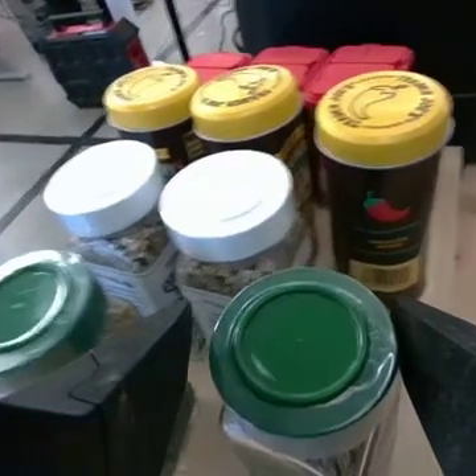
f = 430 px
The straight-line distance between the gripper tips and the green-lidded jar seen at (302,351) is 1.7 cm.
